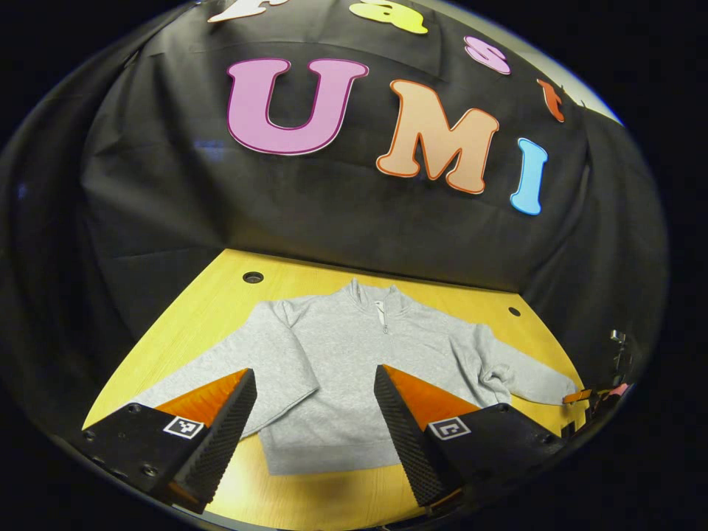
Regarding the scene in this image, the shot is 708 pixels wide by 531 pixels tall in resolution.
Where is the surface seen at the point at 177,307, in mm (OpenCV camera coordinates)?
(-347, 95, 366)

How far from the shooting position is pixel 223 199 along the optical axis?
511mm

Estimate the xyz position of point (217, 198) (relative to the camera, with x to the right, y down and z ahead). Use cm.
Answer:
(-34.1, -20.1, 50.6)

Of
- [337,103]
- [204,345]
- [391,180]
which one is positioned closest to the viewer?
[204,345]

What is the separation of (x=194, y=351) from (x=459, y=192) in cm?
68.5

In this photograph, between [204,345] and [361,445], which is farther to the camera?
[204,345]

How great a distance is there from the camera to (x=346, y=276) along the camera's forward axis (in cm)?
62.3

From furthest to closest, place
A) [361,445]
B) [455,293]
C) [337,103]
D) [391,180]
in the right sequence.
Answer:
1. [455,293]
2. [391,180]
3. [337,103]
4. [361,445]

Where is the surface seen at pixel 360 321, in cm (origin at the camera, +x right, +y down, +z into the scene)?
(1.5, 12.8, 46.7)

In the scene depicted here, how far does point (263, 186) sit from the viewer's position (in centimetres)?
50.5

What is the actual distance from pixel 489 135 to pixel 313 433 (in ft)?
2.512

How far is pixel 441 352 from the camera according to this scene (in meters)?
0.429

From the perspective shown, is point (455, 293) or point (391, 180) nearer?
point (391, 180)

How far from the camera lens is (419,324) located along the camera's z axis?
1.600 ft

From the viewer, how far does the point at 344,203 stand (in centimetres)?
54.4

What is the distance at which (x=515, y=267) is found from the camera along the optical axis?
650 millimetres

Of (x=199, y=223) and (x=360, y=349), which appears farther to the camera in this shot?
(x=199, y=223)

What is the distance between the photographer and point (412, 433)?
2.84 inches

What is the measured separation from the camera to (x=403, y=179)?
20.23 inches

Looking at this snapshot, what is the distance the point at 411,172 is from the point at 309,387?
0.526 metres

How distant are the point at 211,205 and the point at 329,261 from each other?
0.365 meters

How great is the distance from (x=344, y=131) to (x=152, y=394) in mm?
646

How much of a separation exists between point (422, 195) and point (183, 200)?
0.608 m
